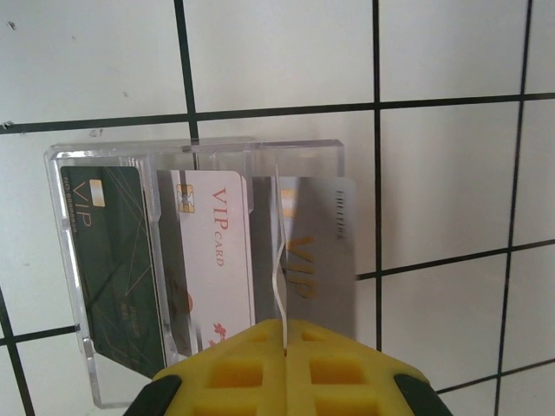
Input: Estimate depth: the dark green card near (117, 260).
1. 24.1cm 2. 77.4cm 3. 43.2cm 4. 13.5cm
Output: 4. 13.5cm
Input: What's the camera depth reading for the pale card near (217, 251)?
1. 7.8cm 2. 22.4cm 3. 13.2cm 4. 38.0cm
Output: 3. 13.2cm
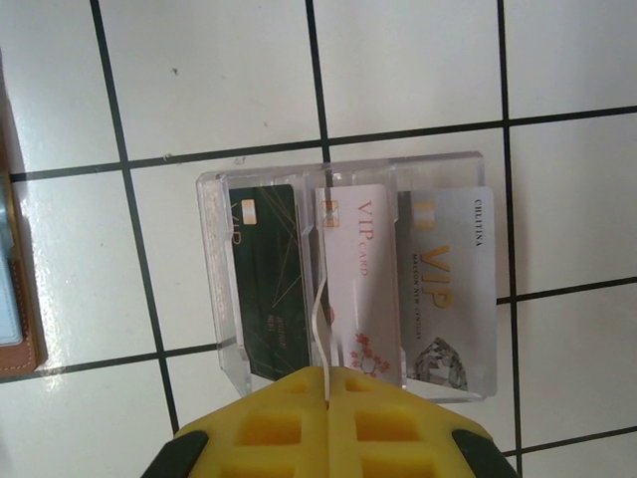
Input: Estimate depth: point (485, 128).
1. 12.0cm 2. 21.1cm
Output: 2. 21.1cm
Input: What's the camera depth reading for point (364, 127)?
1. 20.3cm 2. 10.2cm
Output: 1. 20.3cm
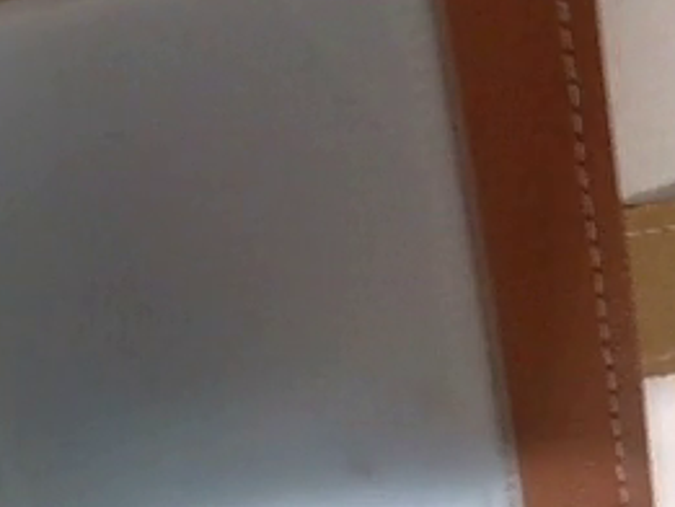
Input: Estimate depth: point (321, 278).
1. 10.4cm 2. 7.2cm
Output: 1. 10.4cm
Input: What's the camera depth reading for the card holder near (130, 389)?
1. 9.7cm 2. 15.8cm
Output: 1. 9.7cm
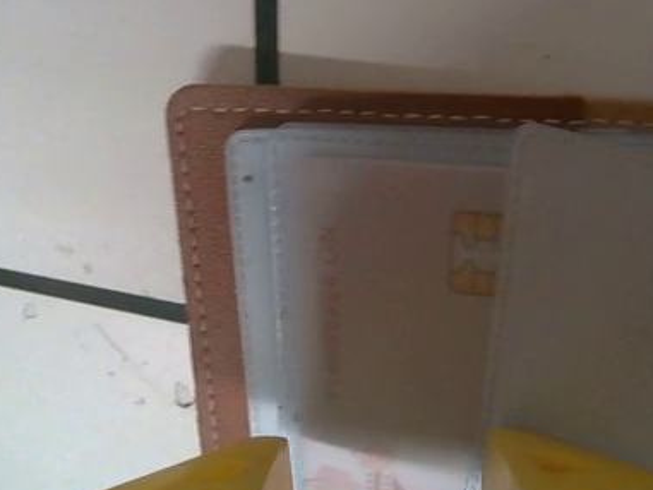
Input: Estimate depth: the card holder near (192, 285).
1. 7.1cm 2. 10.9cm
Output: 2. 10.9cm
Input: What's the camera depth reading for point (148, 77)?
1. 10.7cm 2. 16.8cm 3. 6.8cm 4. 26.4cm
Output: 1. 10.7cm
